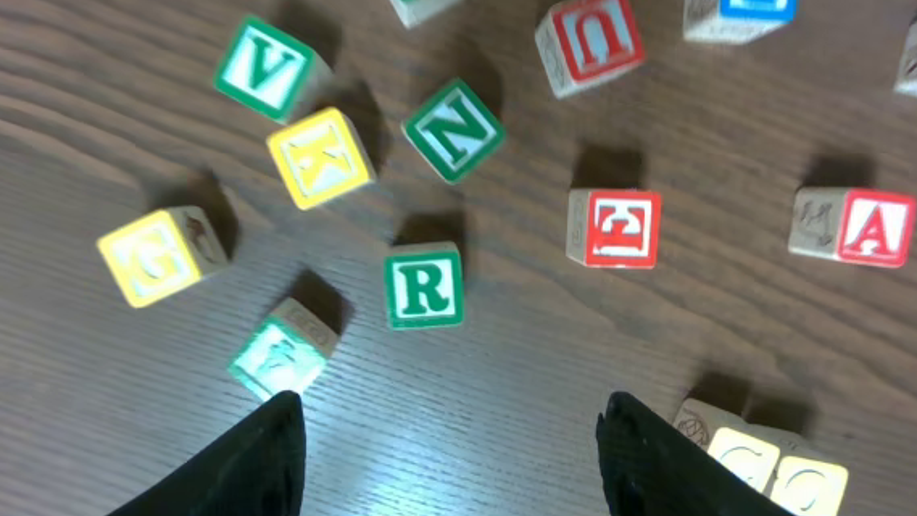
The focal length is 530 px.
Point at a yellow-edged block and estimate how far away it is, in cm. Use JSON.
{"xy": [318, 150], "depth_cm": 19.8}
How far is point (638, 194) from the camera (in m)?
0.204
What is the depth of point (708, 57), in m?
0.230
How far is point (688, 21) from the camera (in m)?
0.223
